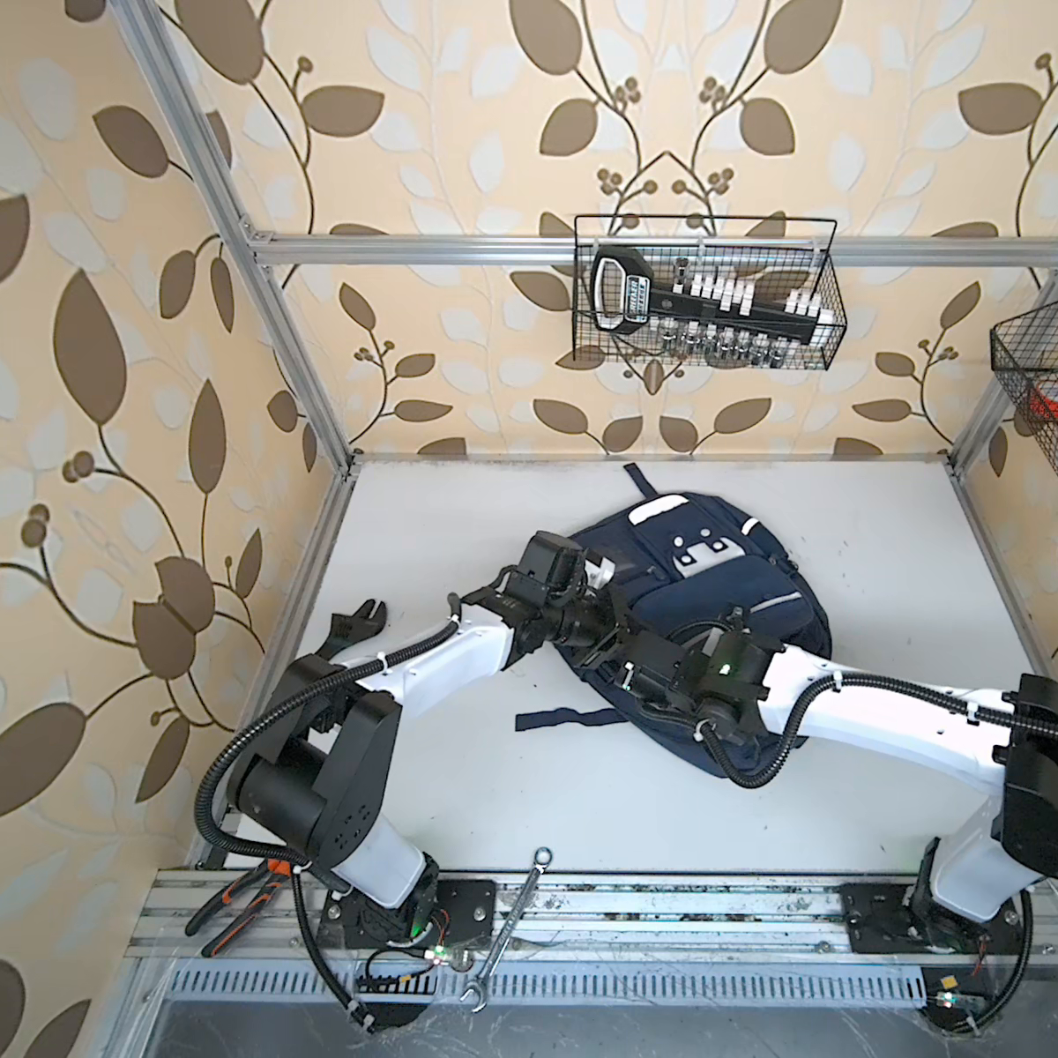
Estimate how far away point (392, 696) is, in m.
0.486
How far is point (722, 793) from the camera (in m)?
0.844
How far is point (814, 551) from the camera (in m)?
1.088
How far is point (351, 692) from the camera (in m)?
0.492
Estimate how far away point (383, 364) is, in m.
1.116
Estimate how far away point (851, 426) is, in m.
1.200
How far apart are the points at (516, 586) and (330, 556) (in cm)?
53.8
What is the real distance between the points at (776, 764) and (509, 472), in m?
0.850
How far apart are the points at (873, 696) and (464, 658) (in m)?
0.343
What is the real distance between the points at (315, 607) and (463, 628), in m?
0.552
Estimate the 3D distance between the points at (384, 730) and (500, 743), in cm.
96.9
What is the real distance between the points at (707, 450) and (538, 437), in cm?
32.7
